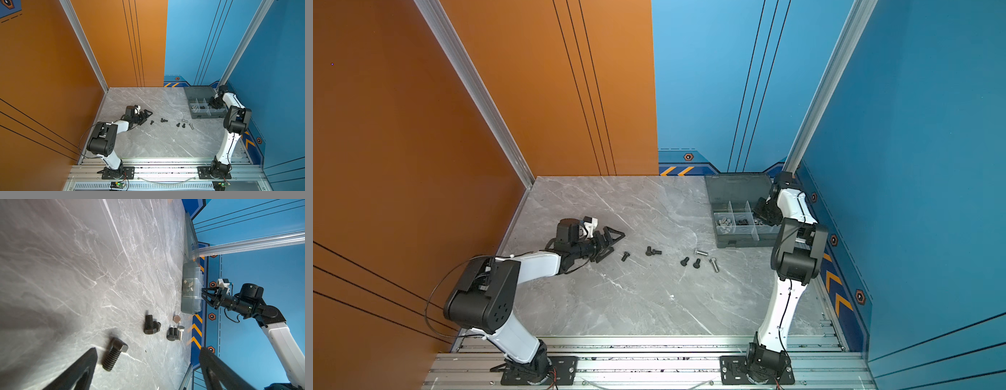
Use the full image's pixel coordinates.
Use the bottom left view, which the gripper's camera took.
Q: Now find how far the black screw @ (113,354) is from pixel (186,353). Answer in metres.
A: The distance is about 0.531 m.
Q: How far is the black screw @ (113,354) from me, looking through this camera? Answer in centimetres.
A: 13.5 cm from the camera.
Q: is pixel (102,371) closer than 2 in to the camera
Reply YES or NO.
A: NO
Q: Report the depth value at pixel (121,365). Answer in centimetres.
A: Its depth is about 16.5 cm.
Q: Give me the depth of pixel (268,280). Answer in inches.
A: Looks like 23.0 in.
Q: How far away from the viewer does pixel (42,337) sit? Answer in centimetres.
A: Its depth is about 8.8 cm.
